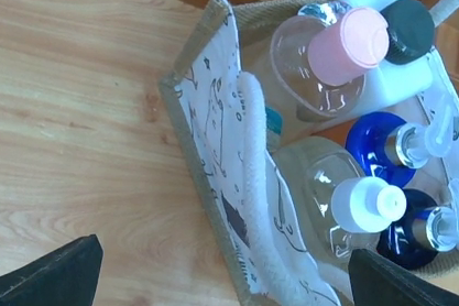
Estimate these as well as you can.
the dark cap horizontal side vs hand	right
fingertip-to-pink-capped bottle at (310, 67) distance (cm)	12.9
the dark cap ahead of fingertips along the approach axis (cm)	15.2
lateral gap from the gripper to the blue bottle at (391, 148) (cm; count left as positive)	-10.0
